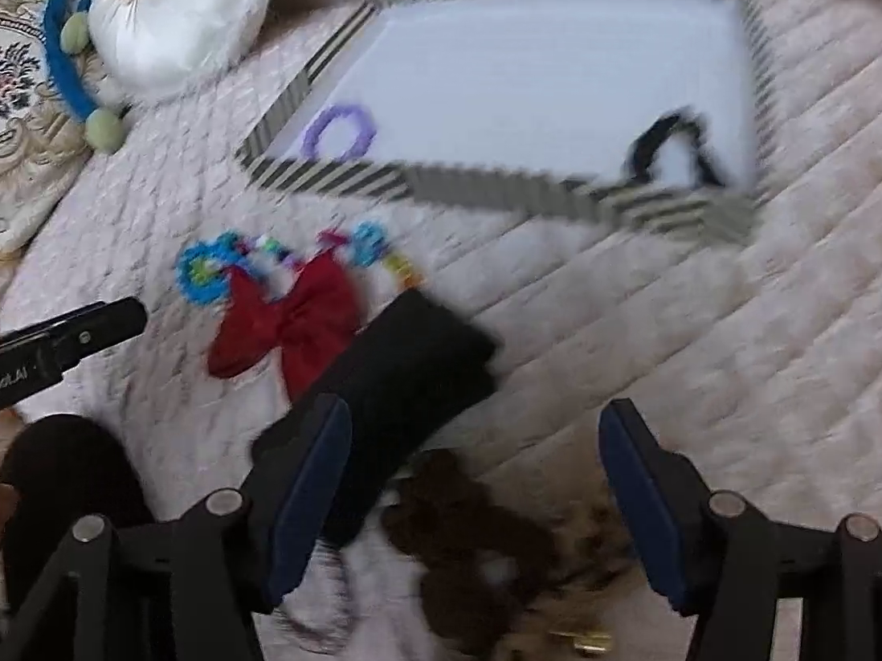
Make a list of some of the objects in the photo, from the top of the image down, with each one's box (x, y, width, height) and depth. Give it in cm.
1. purple hair tie: [302, 104, 75, 57], 33.3 cm
2. black hair tie: [628, 108, 98, 80], 23.7 cm
3. colorful bead bracelet: [176, 221, 245, 84], 29.3 cm
4. red bow: [207, 250, 155, 152], 23.2 cm
5. black cloth pouch: [251, 288, 246, 260], 19.2 cm
6. brown scrunchie: [382, 450, 176, 207], 16.2 cm

